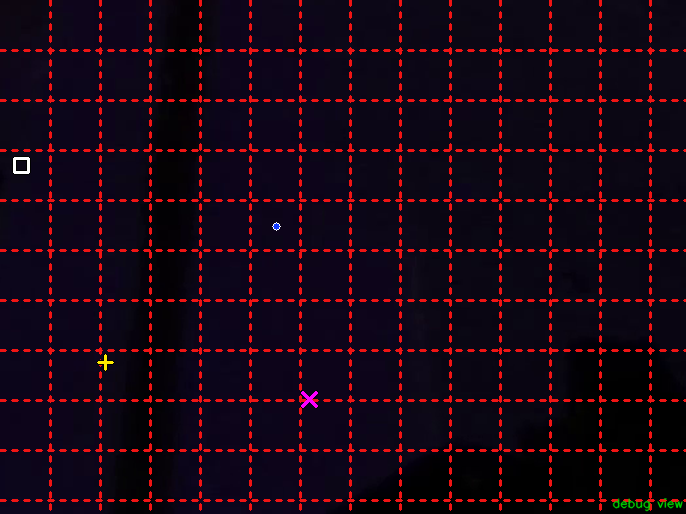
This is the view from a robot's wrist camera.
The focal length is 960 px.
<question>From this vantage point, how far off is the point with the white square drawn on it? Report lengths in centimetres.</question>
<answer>23.2</answer>
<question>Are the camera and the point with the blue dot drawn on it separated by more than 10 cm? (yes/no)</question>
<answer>Yes.</answer>
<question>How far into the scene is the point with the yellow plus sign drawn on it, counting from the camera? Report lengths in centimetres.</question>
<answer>18.9</answer>
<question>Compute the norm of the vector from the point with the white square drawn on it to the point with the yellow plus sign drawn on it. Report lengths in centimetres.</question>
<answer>6.6</answer>
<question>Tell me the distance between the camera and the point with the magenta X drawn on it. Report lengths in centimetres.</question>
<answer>18.7</answer>
